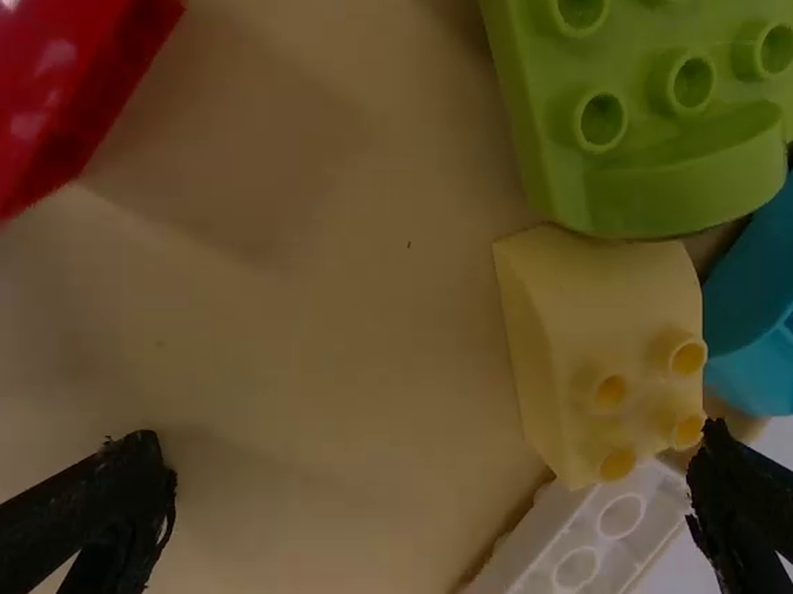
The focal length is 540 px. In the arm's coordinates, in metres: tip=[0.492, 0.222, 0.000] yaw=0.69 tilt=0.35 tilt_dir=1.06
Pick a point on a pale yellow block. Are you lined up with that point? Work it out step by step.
Pale yellow block: at (600, 315)
Going straight down, the gripper lands at: (398, 413)
Gap right in the image: about 0.032 m
Gap up in the image: about 0.025 m
Image right, in the arm's axes = (cos(yaw), sin(yaw)) = (cos(0.69), sin(0.69)) = (0.771, 0.637)
Image up, in the arm's axes = (-sin(yaw), cos(yaw)) = (-0.637, 0.771)
Move = gap right * image right + gap up * image up = 0.032 * (0.771, 0.637) + 0.025 * (-0.637, 0.771) = (0.009, 0.040) m
Target = tip + move = (0.492, 0.222) + (0.009, 0.040) = (0.501, 0.262) m
Distance to move = sqrt(0.009^2 + 0.040^2) = 0.041 m
Lined up (within 0.02 m)? 0.041 >= 0.02, so no
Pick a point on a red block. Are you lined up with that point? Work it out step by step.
Red block: at (72, 10)
Going straight down, the gripper lands at: (398, 413)
Gap right in the image: about -0.038 m
Gap up in the image: about 0.070 m
Image right, in the arm's axes = (cos(yaw), sin(yaw)) = (cos(0.69), sin(0.69)) = (0.771, 0.637)
Image up, in the arm's axes = (-sin(yaw), cos(yaw)) = (-0.637, 0.771)
Move = gap right * image right + gap up * image up = -0.038 * (0.771, 0.637) + 0.070 * (-0.637, 0.771) = (-0.074, 0.030) m
Target = tip + move = (0.492, 0.222) + (-0.074, 0.030) = (0.418, 0.252) m
Distance to move = sqrt((-0.074)^2 + 0.030^2) = 0.080 m
Lined up (within 0.02 m)? 0.080 >= 0.02, so no
